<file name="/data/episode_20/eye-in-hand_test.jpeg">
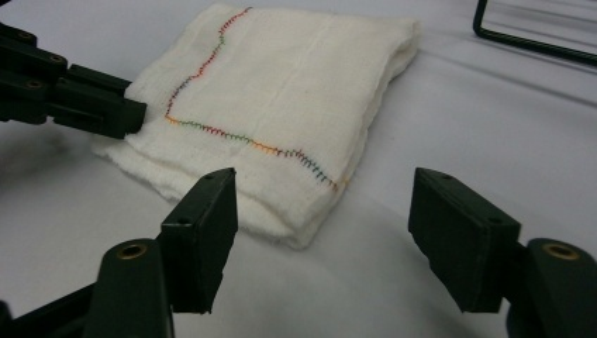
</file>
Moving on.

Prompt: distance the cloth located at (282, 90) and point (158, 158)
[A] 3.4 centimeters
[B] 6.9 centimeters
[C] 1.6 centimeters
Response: B

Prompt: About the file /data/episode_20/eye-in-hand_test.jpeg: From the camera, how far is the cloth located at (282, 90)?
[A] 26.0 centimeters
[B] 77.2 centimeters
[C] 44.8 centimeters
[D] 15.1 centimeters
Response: D

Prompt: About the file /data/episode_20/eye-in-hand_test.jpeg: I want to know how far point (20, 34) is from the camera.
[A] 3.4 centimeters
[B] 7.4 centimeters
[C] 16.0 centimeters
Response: C

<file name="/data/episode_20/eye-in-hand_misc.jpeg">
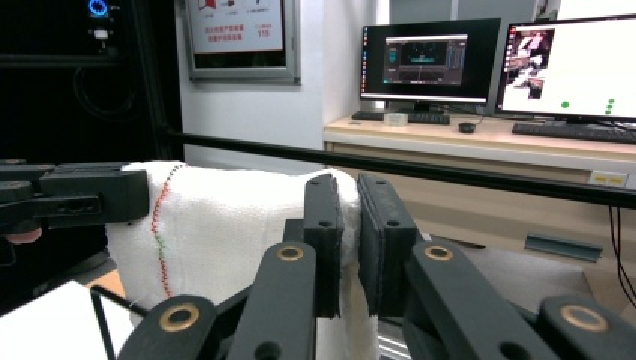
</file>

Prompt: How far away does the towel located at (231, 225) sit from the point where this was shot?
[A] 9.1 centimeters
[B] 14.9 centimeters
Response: B

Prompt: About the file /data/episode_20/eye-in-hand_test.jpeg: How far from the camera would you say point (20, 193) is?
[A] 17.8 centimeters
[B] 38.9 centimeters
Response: A

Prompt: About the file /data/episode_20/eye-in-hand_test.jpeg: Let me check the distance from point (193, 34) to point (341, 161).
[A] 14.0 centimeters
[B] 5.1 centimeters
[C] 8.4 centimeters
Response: A

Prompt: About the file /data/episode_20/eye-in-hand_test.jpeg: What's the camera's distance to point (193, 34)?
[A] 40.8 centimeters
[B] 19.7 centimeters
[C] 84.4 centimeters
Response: B

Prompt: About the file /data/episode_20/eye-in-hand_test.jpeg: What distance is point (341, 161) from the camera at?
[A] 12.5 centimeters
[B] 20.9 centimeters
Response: A

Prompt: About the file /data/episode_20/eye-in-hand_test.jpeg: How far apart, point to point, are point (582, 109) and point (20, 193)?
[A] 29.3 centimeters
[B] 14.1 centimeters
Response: A

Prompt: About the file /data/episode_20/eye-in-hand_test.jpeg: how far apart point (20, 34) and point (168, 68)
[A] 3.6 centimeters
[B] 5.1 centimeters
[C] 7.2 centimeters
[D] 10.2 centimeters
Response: C

